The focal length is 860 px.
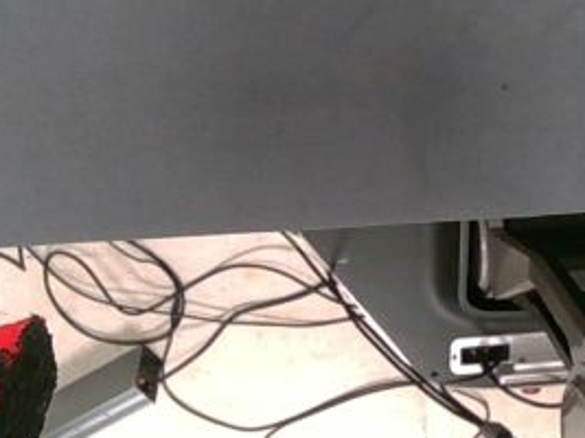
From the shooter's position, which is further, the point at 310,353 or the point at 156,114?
the point at 310,353

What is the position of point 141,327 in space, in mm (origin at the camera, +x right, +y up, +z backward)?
(-240, -171, -1390)

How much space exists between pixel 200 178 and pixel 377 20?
0.212 feet

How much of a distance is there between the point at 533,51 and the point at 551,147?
3.0 cm

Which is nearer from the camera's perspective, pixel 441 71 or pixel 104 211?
pixel 441 71

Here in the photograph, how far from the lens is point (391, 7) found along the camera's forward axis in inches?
8.18

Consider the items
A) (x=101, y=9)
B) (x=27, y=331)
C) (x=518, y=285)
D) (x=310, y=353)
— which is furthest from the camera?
(x=310, y=353)

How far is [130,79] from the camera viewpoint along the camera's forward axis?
0.217 m

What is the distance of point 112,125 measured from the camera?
22.4 cm

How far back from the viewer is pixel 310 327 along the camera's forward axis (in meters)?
1.391

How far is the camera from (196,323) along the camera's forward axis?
54.60 inches

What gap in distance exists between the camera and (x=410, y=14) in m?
0.209

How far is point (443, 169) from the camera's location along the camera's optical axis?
0.234 m

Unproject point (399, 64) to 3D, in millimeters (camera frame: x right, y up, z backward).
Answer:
(28, 40, -216)

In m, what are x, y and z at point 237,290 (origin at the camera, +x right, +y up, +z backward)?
(-0.084, -0.110, -1.350)

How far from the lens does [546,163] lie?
23.3cm

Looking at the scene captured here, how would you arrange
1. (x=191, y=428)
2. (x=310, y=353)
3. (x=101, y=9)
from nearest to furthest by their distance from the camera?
(x=101, y=9) < (x=310, y=353) < (x=191, y=428)

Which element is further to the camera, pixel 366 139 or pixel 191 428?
pixel 191 428

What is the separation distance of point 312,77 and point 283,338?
1.210m

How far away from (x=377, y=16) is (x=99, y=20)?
6.8 cm

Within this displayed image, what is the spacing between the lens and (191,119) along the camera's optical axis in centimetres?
22.4

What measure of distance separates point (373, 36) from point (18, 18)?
8.7 cm

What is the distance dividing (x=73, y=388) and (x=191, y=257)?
0.330 metres
